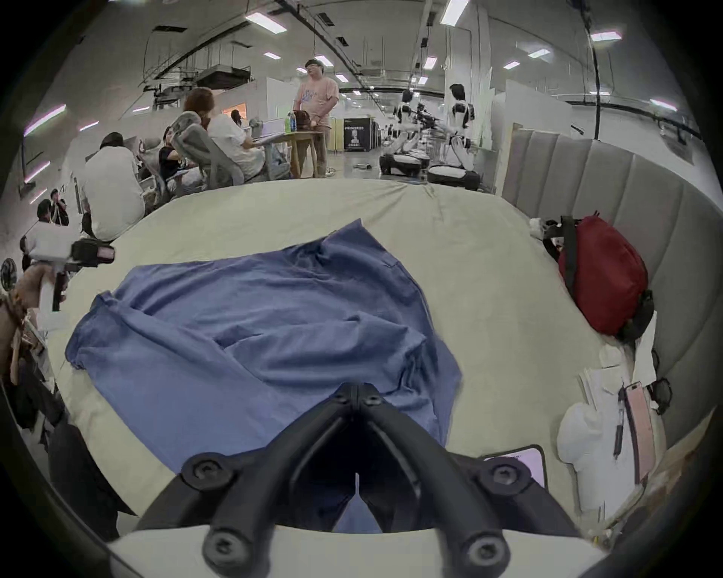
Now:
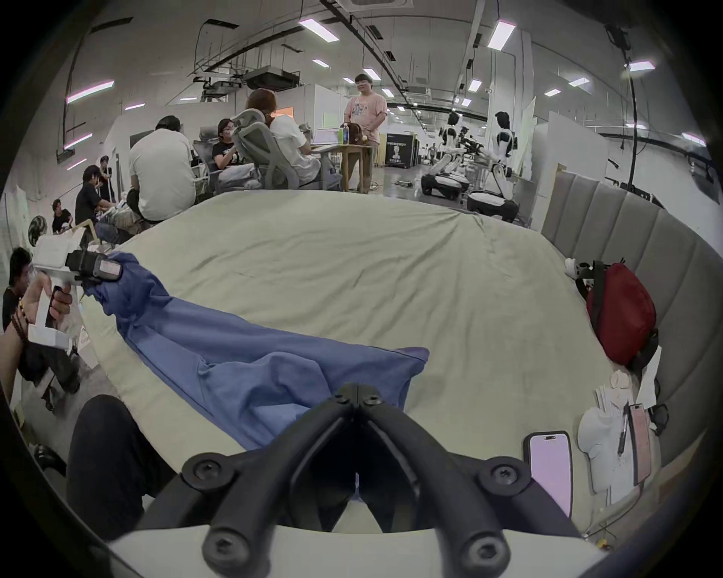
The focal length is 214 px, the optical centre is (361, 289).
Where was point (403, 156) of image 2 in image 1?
[362, 140]
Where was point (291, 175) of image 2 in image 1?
[235, 172]
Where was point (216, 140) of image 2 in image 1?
[159, 149]
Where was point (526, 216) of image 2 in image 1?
[490, 186]
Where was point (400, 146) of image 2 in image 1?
[358, 129]
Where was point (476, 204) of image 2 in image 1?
[437, 178]
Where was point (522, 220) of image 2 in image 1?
[486, 190]
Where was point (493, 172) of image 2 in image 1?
[452, 144]
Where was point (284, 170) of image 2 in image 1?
[227, 167]
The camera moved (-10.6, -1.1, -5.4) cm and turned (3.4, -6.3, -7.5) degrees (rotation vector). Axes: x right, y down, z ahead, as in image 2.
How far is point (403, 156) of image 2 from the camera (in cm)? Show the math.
Match in image 1: (362, 140)
Lens distortion: too large to triangulate
Depth by eye ≈ 575.6 cm
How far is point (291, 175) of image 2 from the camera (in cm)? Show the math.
Match in image 1: (235, 172)
Lens distortion: too large to triangulate
Depth by eye ≈ 124.8 cm
